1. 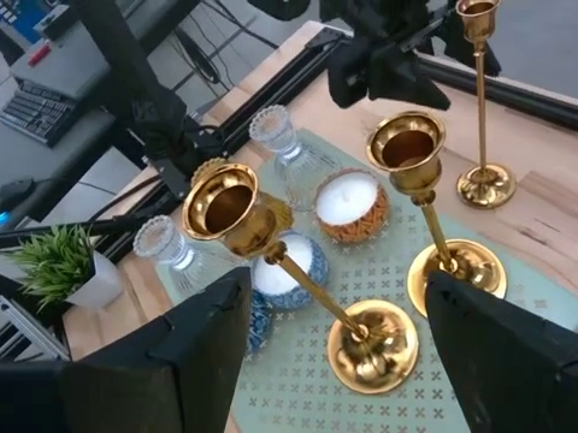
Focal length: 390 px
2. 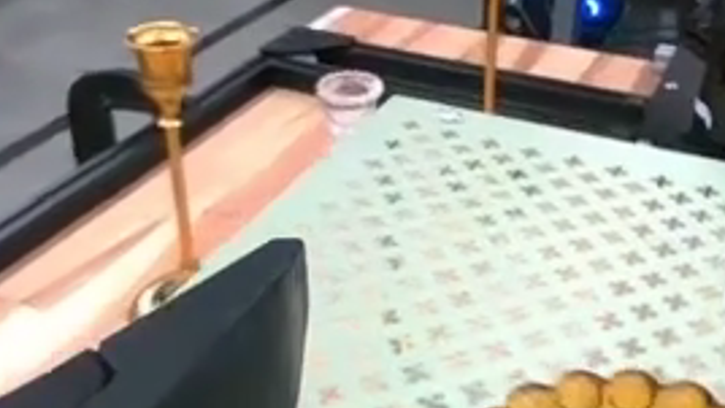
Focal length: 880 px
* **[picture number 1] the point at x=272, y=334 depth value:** 12.7 inches
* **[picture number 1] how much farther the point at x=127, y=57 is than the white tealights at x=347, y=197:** 8.6 inches
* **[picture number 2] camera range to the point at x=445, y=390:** 9.4 inches
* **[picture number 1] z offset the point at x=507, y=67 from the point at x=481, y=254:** 57.9 inches
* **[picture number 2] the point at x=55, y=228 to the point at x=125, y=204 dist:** 1.9 inches
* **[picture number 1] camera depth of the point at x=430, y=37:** 14.7 inches
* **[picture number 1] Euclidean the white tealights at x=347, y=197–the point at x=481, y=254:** 4.4 inches
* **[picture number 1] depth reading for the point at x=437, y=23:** 14.3 inches
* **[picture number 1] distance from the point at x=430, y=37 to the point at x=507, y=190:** 8.1 inches
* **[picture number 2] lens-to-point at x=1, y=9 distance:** 131.8 inches
